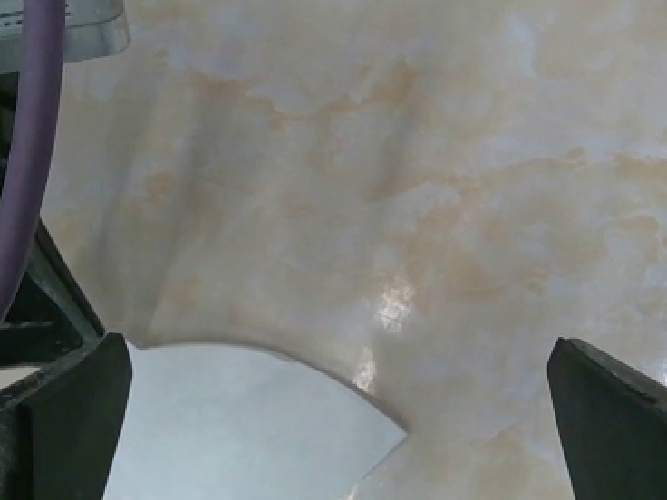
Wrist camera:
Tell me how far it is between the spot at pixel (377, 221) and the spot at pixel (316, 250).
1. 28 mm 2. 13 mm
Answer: 1
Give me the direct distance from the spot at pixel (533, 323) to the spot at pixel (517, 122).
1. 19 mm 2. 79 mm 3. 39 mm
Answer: 2
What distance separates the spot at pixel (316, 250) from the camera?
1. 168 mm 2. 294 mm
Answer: 2
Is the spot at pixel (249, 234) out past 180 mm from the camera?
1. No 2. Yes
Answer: 2
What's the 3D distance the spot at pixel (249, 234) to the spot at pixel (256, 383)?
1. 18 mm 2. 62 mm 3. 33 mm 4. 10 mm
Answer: 2
